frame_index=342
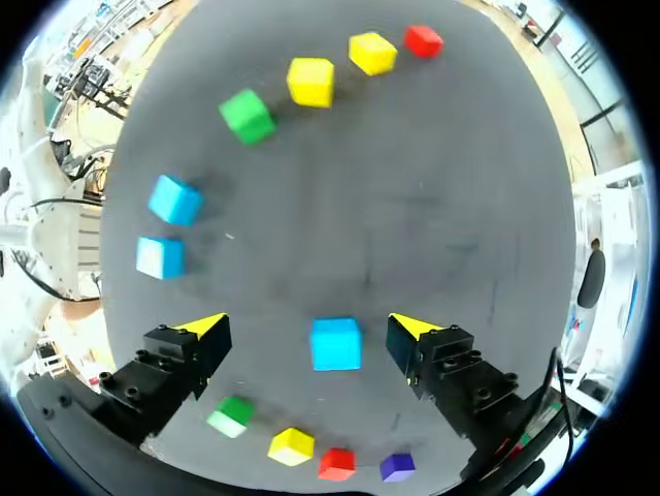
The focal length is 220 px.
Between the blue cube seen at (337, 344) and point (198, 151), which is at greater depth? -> Point (198, 151)
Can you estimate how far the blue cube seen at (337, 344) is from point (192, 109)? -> 260 mm
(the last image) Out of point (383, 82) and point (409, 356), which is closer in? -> Point (409, 356)
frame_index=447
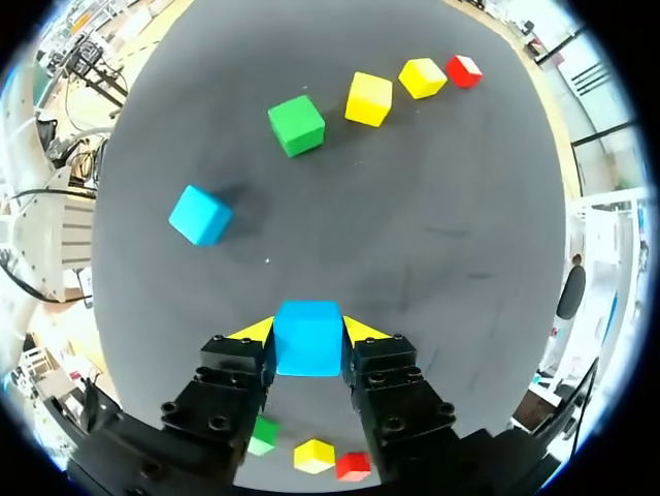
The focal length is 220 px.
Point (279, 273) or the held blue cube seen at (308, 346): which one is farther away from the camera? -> Point (279, 273)
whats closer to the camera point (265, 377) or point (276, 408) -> Point (265, 377)
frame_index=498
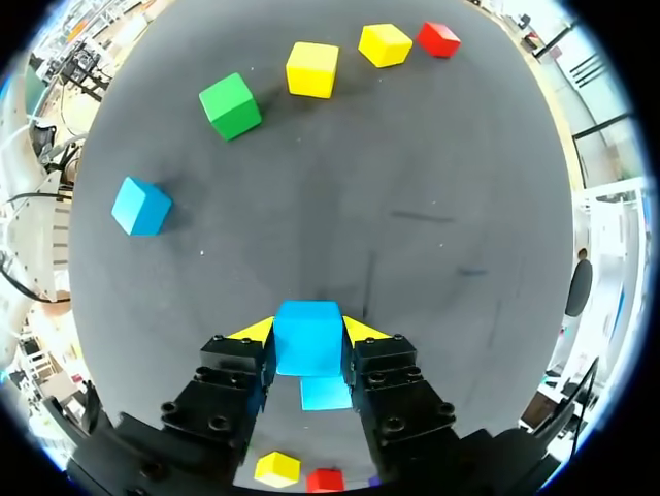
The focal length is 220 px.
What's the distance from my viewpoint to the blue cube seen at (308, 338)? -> 92 mm
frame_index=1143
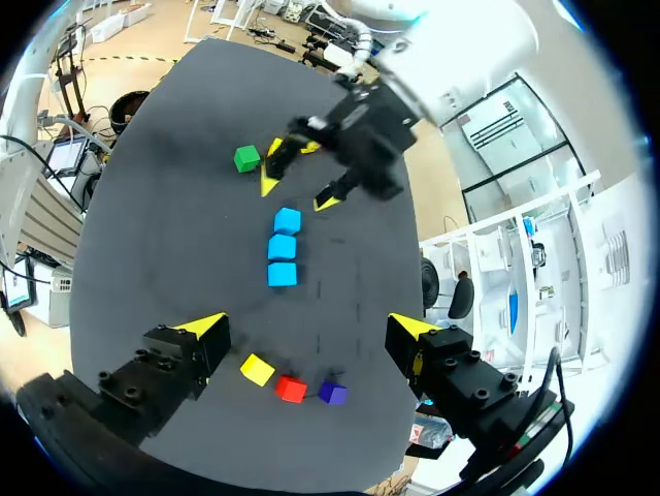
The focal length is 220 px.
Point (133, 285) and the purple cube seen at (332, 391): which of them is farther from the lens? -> The purple cube seen at (332, 391)
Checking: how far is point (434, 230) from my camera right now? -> 2073 mm
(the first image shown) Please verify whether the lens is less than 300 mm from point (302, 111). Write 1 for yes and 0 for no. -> 1
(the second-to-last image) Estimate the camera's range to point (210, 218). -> 133 mm
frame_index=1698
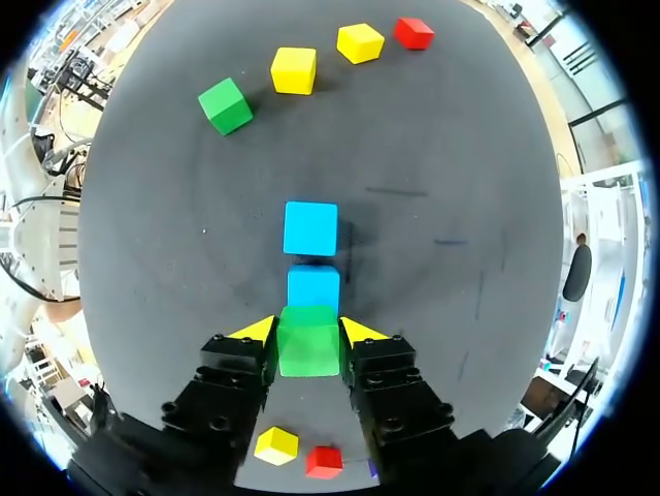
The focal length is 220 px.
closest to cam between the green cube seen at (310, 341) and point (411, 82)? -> The green cube seen at (310, 341)
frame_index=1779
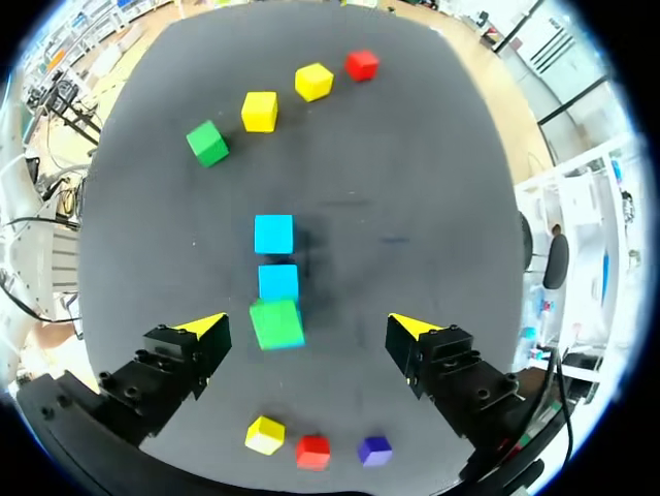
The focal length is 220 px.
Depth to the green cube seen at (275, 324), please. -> 132 mm
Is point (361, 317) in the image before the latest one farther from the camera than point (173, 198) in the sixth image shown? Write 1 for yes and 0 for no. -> 0
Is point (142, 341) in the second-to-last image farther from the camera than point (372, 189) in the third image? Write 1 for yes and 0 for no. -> 1
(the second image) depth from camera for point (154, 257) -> 154 mm
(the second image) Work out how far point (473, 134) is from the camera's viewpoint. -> 163 mm
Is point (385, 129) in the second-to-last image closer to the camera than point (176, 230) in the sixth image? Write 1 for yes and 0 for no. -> 1
